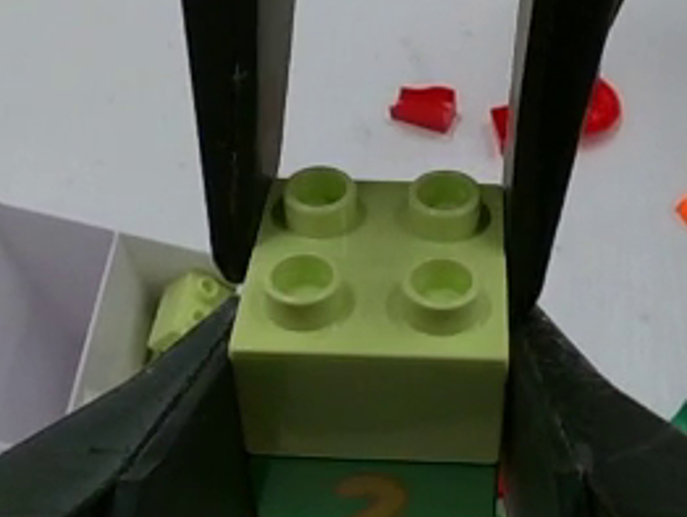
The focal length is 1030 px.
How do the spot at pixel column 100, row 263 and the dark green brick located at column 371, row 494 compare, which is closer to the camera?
the dark green brick located at column 371, row 494

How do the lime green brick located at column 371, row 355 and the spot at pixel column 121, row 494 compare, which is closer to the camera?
the spot at pixel column 121, row 494

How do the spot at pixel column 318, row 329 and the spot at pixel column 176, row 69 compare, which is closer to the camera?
the spot at pixel column 318, row 329

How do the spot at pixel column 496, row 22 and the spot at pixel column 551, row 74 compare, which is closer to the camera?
the spot at pixel column 551, row 74

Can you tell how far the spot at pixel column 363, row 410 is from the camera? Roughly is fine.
0.12 m

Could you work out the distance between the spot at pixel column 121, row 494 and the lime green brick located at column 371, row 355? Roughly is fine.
0.04 m

